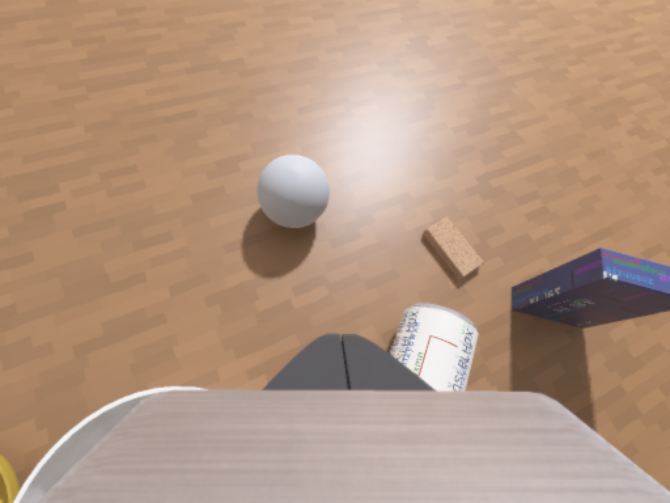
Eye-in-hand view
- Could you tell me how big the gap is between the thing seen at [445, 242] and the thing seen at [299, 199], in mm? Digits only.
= 90
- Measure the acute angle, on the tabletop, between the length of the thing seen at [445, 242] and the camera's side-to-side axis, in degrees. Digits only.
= 56
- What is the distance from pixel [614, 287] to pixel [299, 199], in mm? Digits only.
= 212
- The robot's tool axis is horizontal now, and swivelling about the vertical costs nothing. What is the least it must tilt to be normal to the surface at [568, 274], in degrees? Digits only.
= 0
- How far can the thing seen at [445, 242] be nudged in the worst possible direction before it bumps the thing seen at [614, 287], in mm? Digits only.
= 33
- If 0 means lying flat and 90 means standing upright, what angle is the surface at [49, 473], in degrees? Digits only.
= 89
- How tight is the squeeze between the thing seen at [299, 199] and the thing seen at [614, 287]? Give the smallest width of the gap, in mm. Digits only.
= 174
